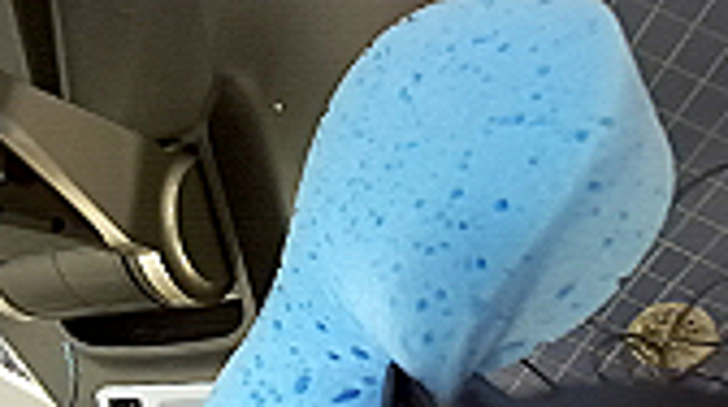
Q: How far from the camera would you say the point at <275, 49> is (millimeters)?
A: Around 304mm.
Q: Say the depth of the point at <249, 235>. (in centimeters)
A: It's roughly 31.0cm from the lens.
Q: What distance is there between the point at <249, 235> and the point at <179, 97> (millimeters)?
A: Estimated: 155mm.
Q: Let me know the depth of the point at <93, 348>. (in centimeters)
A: The camera is 35.1cm from the point at <93, 348>.
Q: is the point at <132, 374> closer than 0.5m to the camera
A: Yes
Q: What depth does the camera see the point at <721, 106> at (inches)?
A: Around 12.4in.
